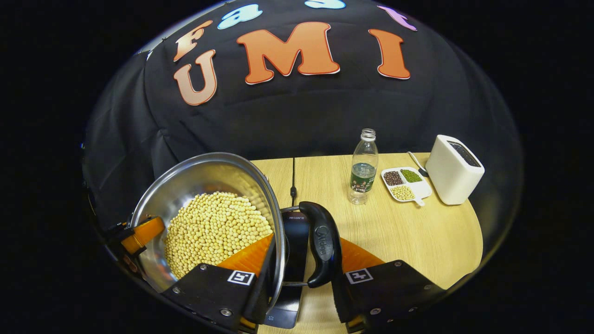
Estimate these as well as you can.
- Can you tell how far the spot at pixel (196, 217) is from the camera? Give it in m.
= 0.175
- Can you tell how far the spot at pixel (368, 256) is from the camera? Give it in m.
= 0.080
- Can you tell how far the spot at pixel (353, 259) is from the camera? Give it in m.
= 0.079
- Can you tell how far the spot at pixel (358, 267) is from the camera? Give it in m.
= 0.069
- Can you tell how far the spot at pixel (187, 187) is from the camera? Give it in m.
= 0.193
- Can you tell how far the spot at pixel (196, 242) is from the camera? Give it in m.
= 0.144
